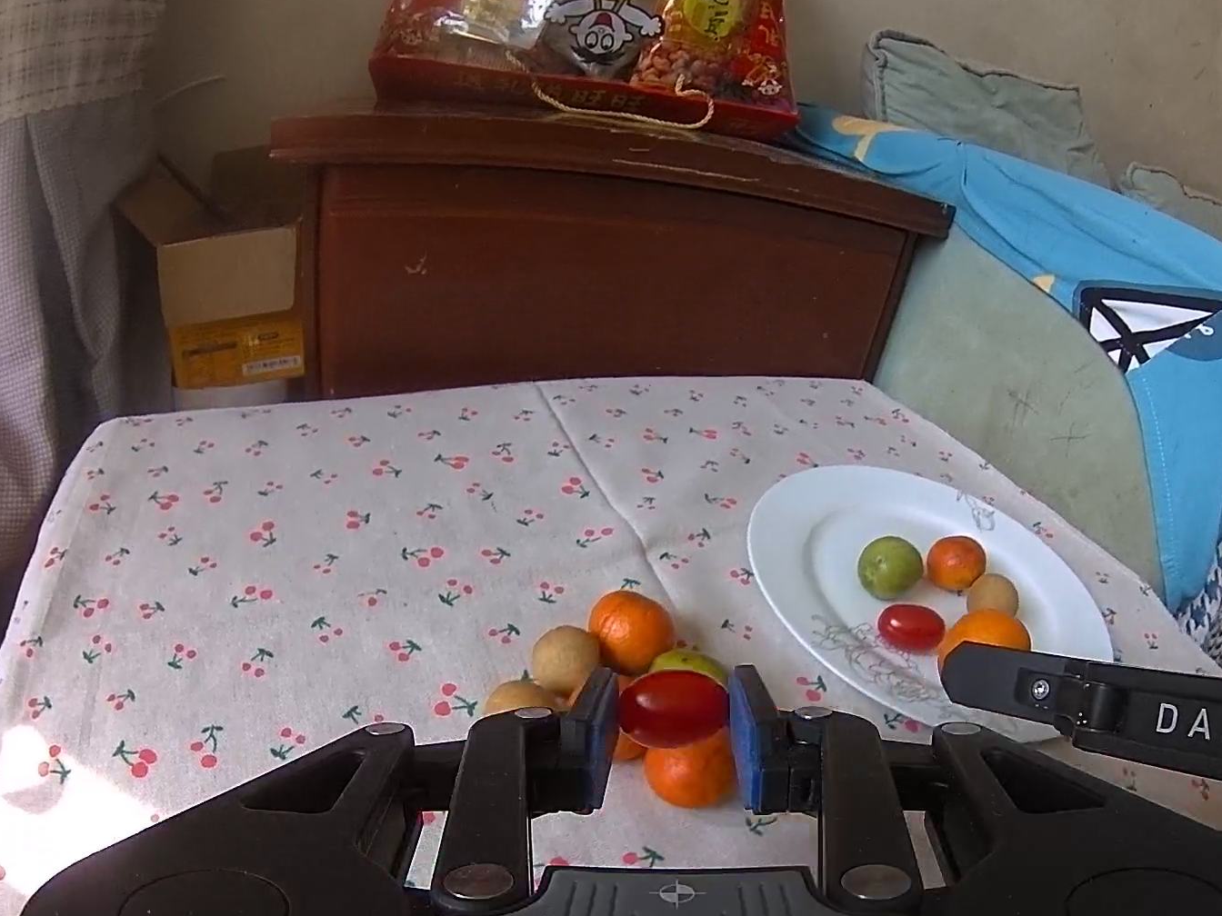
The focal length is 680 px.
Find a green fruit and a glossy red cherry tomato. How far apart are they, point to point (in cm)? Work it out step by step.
Green fruit: at (887, 566), depth ≈ 29.8 cm
Glossy red cherry tomato: at (670, 710), depth ≈ 13.6 cm
Difference in the image plane ≈ 9.8 cm
Depth difference = 29.8 - 13.6 = 16.2 cm
Straight-line distance = √(difference in the image plane² + depth difference²) = √(9.8² + 16.2²) = 18.9 cm
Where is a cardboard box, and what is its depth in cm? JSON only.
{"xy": [225, 246], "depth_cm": 40.7}
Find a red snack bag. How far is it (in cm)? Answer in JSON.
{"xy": [645, 4], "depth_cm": 46.5}
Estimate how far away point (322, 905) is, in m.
0.052
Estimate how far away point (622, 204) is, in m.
0.397
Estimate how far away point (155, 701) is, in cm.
18.2
